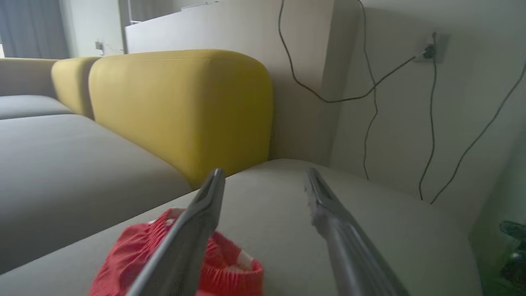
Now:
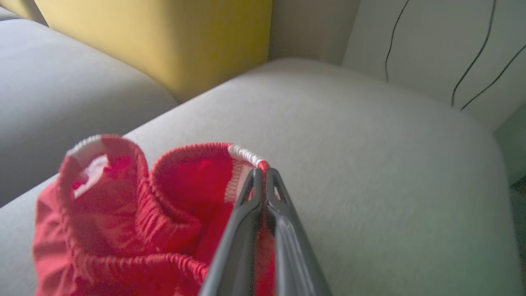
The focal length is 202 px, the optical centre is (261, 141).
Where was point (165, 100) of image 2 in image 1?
[183, 186]
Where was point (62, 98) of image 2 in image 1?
[102, 179]
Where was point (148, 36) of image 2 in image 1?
[180, 138]
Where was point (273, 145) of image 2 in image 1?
[268, 226]
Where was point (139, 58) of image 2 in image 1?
[167, 153]
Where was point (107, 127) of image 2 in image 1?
[132, 206]
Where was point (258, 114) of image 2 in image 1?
[258, 201]
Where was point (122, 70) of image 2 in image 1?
[152, 161]
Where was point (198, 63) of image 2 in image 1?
[214, 159]
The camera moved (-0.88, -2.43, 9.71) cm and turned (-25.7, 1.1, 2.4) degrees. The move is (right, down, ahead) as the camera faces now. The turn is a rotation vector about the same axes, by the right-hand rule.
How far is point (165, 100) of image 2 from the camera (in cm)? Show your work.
Match in image 1: (183, 186)
Lens distortion: small
Without the rotation = (183, 186) rotated by (25.7, -1.1, -2.4) degrees = (179, 97)
Disparity in x = 179 − 165 = 14 px
Pixels from centre = 179 − 261 = -82 px
Depth = (focal length × move right − pixels from centre × move ahead) ÷ disparity = (202 × (-0.88) − (-82) × 9.71) ÷ 14 = (-177.76 − (-796.22)) ÷ 14 = 618.46 ÷ 14 = 44.2 cm
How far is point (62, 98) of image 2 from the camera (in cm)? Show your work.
Match in image 1: (102, 179)
Lens distortion: too large to triangulate
Depth by eye ≈ 39.4 cm
